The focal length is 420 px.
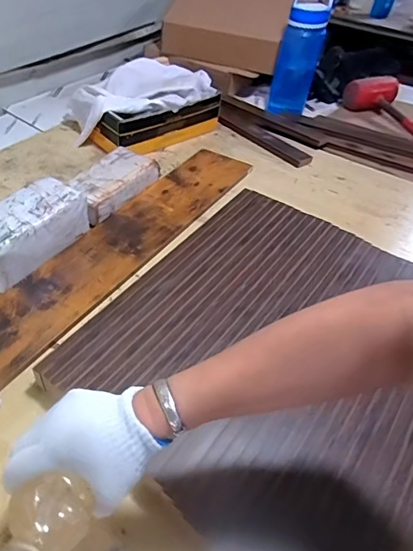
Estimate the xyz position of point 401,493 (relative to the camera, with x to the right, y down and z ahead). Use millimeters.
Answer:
(204, 241, 479)

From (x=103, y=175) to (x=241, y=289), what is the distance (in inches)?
15.14

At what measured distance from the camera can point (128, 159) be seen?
0.900 meters

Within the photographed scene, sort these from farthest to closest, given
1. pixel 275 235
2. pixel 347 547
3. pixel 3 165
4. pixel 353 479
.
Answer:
pixel 3 165
pixel 275 235
pixel 353 479
pixel 347 547

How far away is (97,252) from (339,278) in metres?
0.408

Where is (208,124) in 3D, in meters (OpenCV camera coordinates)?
(-0.012, -0.380, 1.139)

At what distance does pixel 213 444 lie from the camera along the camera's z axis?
48.0 centimetres

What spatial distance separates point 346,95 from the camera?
55.68 inches

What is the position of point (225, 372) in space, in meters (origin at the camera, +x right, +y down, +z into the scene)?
(0.012, 0.080, 0.336)

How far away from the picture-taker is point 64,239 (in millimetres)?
726

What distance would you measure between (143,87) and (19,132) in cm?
36.1

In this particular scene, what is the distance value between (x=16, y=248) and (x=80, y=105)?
0.564 m

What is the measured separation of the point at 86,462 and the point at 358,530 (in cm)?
30.7

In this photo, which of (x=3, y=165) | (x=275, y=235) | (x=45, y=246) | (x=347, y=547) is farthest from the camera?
(x=3, y=165)

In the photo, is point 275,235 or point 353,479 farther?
point 275,235

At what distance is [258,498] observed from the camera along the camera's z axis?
45.2cm

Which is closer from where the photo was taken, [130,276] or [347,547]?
[347,547]

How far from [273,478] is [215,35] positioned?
121.8 cm

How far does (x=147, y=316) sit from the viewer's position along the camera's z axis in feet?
1.978

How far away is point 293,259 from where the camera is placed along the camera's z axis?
739 mm

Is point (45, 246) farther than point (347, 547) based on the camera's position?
Yes

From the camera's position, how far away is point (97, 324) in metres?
0.579

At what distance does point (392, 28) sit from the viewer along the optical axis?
207.7cm
